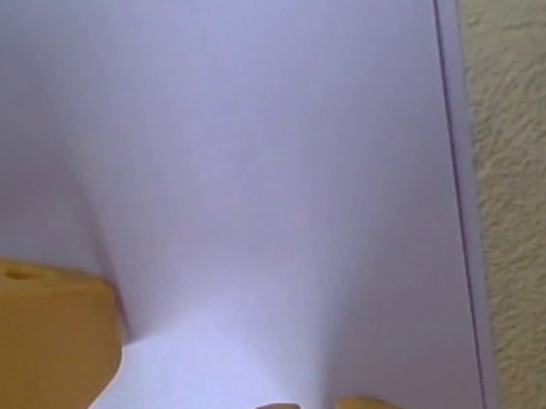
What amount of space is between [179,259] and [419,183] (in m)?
0.043

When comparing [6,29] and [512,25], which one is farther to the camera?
[6,29]

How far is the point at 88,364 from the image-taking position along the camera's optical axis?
4.49 inches

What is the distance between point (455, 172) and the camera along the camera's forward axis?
6.5cm

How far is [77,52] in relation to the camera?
0.092 meters

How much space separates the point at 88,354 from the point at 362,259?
0.177ft

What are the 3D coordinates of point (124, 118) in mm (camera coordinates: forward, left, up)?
(93, 18, 11)

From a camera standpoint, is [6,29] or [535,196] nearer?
[535,196]

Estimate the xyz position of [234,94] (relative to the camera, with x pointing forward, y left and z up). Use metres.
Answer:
(0.079, 0.004, 0.012)

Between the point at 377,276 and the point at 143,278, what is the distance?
44 millimetres

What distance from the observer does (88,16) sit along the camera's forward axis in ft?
0.289

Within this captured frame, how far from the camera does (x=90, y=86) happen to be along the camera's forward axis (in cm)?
9.4

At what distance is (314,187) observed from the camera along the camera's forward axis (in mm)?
77

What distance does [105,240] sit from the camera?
110 millimetres

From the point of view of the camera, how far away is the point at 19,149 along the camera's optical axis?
111 millimetres

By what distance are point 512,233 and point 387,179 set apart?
0.51 inches

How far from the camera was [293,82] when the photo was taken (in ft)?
0.238

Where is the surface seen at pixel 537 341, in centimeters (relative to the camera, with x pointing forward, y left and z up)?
(6.6, -2.4, -1.2)

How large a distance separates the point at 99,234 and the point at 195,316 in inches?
0.72
